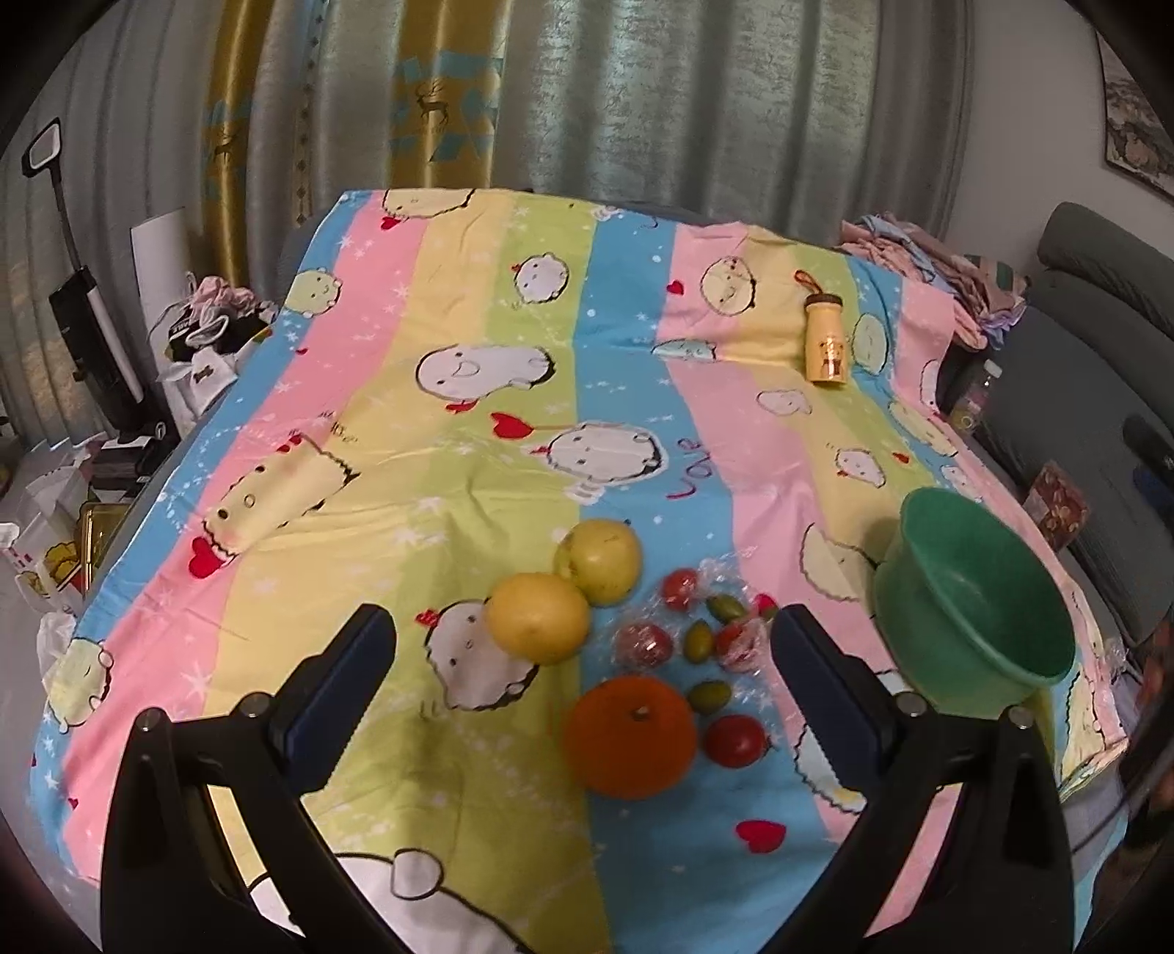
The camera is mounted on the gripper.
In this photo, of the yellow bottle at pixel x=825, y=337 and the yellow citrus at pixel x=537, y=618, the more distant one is the yellow bottle.
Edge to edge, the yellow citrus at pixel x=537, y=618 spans 5.9 centimeters.
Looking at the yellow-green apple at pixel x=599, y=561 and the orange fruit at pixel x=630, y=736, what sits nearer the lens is the orange fruit.
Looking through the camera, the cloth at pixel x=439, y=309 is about 57.8 centimeters away.
